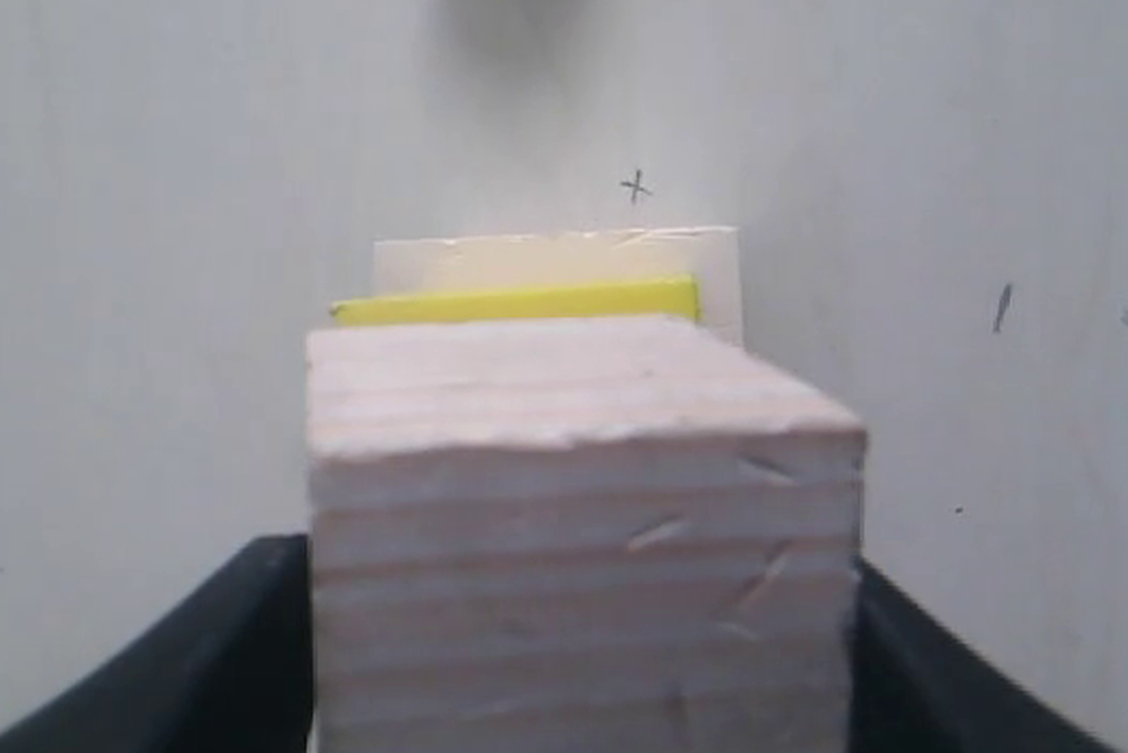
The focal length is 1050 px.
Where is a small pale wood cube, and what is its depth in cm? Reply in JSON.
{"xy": [588, 520], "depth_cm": 9.2}
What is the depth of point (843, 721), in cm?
10.0
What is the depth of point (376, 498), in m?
0.09
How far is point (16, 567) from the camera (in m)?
0.34
